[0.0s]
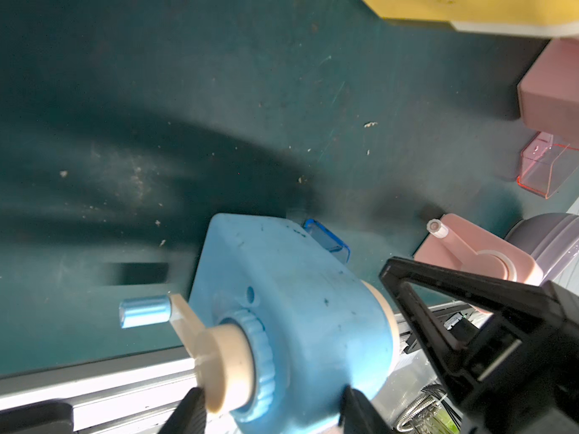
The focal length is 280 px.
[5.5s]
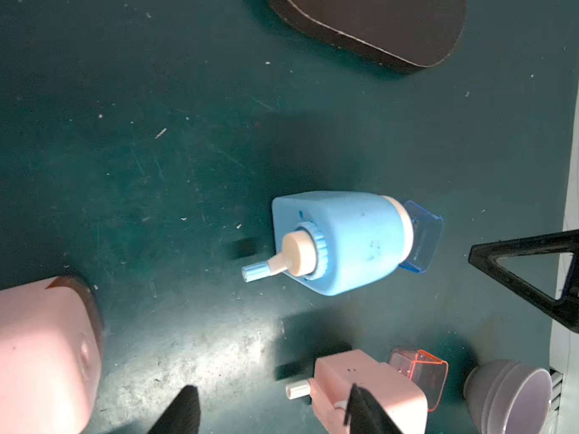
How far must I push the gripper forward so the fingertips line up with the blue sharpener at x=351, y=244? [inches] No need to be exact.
3 inches
